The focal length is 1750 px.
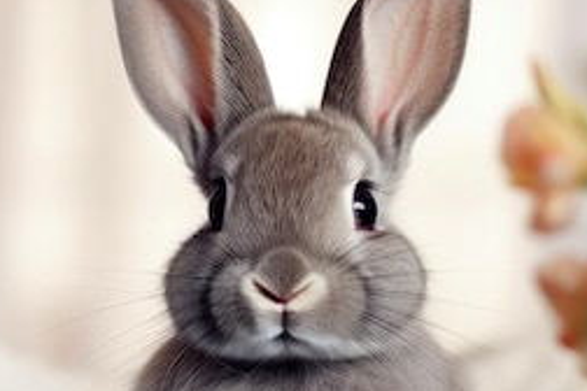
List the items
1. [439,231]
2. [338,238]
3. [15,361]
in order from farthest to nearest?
[439,231], [15,361], [338,238]

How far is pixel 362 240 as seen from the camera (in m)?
0.88

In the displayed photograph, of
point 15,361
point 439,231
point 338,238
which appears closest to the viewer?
point 338,238

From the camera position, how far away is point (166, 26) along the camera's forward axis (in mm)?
915

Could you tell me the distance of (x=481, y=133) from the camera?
2844mm

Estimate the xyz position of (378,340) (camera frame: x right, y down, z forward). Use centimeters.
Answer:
(4, 7, 87)

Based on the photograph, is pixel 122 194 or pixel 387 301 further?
pixel 122 194

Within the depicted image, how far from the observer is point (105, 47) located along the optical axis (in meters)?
3.17

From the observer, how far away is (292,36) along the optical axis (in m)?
3.01

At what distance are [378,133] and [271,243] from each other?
0.10 metres

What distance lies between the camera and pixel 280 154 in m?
0.87

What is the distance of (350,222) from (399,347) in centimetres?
7

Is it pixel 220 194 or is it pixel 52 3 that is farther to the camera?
pixel 52 3

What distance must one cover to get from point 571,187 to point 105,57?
2.50m

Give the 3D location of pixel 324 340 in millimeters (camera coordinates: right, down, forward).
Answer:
(15, 70, 846)

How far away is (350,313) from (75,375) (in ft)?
2.53

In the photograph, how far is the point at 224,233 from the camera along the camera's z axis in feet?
2.84

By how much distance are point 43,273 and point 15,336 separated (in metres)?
0.12

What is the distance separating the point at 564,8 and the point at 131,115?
810 millimetres

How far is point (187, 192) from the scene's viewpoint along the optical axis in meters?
3.05

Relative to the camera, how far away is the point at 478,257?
2.85 metres

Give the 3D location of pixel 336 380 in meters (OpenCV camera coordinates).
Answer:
(0.02, 0.09, 0.87)

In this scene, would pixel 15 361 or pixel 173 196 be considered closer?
pixel 15 361
